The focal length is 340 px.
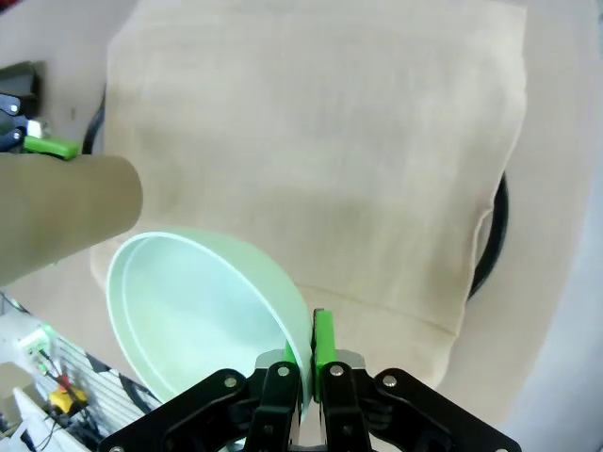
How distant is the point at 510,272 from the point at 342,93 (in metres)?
0.211

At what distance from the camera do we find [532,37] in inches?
8.45

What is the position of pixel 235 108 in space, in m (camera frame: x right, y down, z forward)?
(-0.064, -0.113, 0.291)

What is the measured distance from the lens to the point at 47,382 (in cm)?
76.0

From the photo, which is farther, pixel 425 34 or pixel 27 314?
pixel 27 314

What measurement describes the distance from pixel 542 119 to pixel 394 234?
0.167m

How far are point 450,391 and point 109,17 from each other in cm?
58.5

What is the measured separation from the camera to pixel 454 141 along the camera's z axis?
24.3cm

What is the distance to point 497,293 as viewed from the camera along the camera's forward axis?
26.9 centimetres

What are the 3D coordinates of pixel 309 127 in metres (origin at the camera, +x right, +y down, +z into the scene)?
(0.003, -0.089, 0.278)

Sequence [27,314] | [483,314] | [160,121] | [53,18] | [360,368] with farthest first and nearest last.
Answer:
1. [27,314]
2. [53,18]
3. [160,121]
4. [483,314]
5. [360,368]

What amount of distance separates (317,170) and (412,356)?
0.183 metres

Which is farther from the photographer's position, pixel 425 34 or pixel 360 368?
pixel 425 34

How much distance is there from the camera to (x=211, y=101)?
29.6cm

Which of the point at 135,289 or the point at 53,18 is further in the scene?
the point at 53,18

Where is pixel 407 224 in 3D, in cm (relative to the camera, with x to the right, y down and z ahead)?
(8.3, -0.8, 27.1)

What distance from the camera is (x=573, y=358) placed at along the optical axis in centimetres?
25.7

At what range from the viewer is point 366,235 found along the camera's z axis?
0.930ft

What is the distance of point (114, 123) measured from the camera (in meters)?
0.320

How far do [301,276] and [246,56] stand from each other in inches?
8.09

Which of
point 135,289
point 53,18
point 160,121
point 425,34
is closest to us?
point 135,289

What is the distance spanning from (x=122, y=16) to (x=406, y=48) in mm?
336

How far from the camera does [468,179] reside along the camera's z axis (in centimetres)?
24.5
